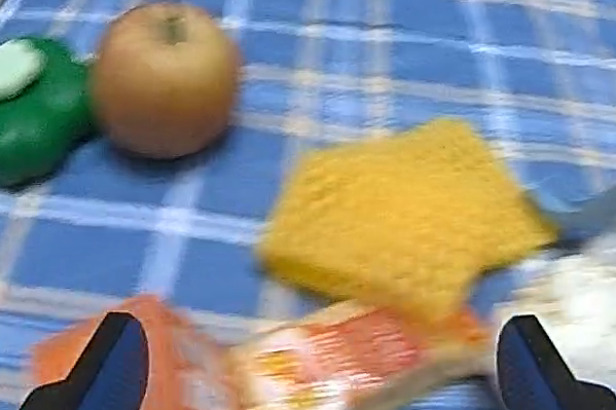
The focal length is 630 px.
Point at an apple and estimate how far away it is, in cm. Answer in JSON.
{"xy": [166, 82], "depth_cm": 24.8}
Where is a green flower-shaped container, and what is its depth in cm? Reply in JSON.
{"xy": [9, 113], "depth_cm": 25.6}
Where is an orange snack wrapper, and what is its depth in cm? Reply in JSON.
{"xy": [349, 375], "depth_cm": 19.4}
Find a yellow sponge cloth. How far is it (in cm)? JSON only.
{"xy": [410, 221], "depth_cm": 22.2}
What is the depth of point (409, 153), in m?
0.277
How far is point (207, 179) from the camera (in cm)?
27.6
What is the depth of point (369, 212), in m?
0.228
